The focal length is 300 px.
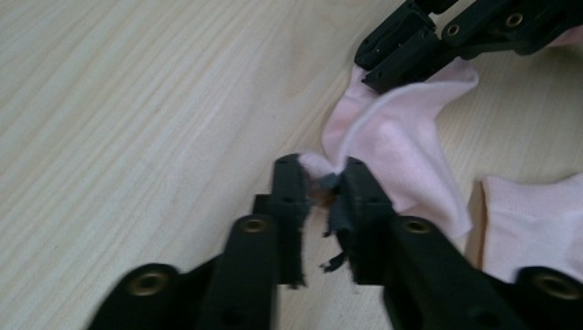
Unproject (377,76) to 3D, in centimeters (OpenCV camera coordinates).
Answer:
(4.7, -4.7, 15.9)

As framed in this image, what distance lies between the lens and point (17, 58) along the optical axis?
0.172 metres

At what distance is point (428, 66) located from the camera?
136mm

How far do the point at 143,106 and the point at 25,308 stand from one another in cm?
10.8

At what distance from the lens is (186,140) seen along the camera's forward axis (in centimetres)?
16.2

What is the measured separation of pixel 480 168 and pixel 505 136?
0.029m

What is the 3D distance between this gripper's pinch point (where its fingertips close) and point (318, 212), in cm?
4.0

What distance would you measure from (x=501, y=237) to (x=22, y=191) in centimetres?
23.8

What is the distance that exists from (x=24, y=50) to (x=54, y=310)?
148 millimetres

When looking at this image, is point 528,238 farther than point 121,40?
No

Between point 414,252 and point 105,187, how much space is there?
0.148m

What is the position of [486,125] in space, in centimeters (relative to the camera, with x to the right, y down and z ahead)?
(11.8, -2.3, 17.8)

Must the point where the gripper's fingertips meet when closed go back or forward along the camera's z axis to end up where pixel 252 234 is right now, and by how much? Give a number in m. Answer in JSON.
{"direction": "back", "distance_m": 0.042}

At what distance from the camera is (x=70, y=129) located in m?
0.159

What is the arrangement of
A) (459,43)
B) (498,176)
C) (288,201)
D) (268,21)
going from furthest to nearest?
(268,21) → (498,176) → (459,43) → (288,201)

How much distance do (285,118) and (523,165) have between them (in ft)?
0.460

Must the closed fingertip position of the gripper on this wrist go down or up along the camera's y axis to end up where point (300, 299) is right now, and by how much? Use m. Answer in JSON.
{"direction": "down", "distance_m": 0.056}

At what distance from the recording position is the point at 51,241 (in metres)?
0.140

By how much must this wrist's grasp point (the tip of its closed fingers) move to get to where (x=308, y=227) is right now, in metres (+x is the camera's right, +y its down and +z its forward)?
(-0.001, 0.025, 0.035)

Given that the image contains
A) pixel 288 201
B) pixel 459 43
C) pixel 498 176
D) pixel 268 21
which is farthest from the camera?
pixel 268 21

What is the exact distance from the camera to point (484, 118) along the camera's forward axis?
180mm

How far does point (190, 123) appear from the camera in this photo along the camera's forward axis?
16.5 cm

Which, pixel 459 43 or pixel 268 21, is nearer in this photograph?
pixel 459 43

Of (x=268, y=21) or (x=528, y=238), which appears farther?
(x=268, y=21)

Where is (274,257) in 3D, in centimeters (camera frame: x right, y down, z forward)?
(-0.3, 2.0, 6.3)

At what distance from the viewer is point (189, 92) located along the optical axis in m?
0.172

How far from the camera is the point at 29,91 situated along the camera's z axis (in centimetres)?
16.5
